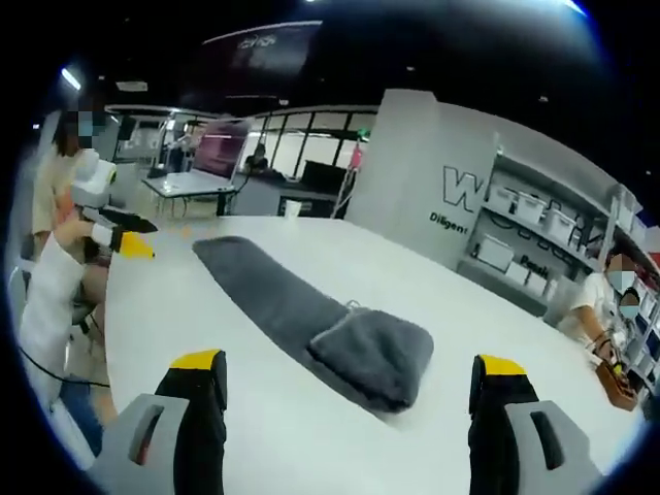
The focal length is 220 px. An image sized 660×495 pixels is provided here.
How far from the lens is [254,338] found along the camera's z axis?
0.285m

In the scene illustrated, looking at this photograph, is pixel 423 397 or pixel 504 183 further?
pixel 504 183

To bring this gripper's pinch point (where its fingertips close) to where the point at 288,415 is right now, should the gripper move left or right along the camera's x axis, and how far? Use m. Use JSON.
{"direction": "left", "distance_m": 0.070}

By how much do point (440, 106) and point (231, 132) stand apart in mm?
2878

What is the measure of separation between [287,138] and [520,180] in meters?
4.929

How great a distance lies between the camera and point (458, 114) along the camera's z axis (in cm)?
213.1

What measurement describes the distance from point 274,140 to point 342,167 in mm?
2647

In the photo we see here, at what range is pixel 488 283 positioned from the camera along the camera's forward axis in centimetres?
213.3

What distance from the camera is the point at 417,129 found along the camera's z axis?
242.5cm

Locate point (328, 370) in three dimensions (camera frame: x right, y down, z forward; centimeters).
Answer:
(-1.7, 15.0, 26.0)

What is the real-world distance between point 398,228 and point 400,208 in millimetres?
265

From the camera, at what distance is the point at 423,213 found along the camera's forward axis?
2638 millimetres

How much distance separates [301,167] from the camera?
4.528 metres

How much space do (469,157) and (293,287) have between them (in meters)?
2.759

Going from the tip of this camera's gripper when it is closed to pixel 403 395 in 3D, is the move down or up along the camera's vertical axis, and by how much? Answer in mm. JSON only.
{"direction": "down", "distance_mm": 105}

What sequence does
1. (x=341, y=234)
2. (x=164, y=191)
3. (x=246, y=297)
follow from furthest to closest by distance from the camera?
(x=341, y=234)
(x=164, y=191)
(x=246, y=297)

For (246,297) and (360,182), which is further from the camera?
(360,182)

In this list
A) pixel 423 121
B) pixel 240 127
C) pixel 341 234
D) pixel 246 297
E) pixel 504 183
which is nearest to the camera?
pixel 246 297

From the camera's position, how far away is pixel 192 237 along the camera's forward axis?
508 mm

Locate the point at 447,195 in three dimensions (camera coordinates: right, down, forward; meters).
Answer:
(1.317, -0.767, 2.430)

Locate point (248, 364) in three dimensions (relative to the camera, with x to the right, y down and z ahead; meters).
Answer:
(-0.120, 0.139, 0.238)

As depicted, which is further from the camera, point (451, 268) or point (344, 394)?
point (451, 268)

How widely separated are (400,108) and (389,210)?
1509mm

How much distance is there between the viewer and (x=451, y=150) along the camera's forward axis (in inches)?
90.37

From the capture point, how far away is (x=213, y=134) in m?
0.653

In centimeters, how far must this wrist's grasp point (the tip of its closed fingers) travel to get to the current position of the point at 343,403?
16.0

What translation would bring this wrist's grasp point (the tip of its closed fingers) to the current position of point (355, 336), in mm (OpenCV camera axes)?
(10, 67, 190)
